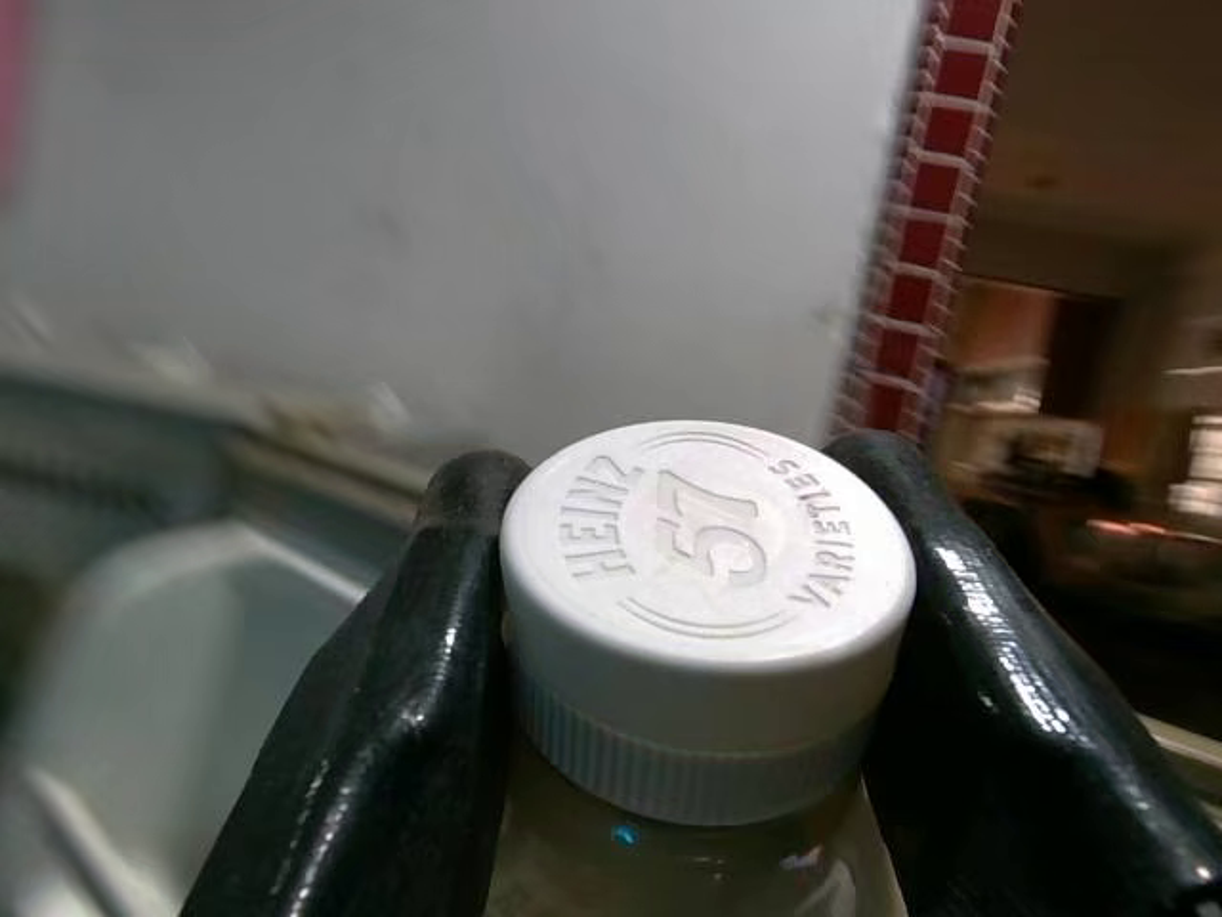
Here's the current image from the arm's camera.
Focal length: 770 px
(1) What's the depth to the white cap at x=711, y=581?
Solution: 6.4 centimetres
(2) Width across the white cap at x=711, y=581, please.
Solution: 3.2 centimetres
